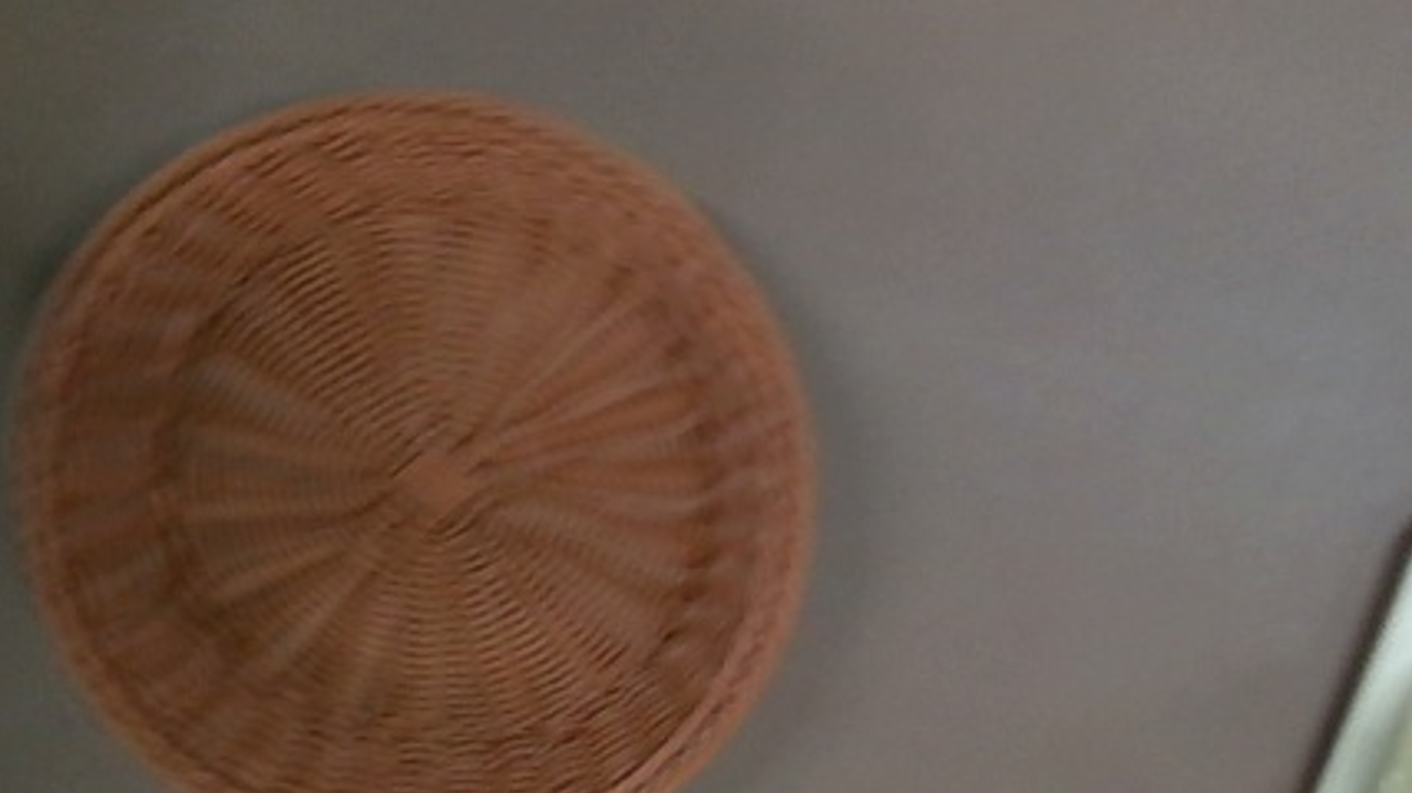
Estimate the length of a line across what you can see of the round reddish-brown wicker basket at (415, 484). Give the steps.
Actual size ≈ 29.0 cm
Opposite edges: (21, 485), (811, 485)
Apparent size = 811 - 21 = 790 px
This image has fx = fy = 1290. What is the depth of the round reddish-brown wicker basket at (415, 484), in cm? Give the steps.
Depth = focal length · actual size / apparent size = 1290 · 29.0 / 790 = 47.4 cm
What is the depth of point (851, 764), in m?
0.551
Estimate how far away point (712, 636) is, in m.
0.504
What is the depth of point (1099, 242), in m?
0.528
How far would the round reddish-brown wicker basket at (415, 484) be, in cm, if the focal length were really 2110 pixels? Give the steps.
Depth = focal length · actual size / apparent size = 2110 · 29.0 / 790 = 77.5 cm
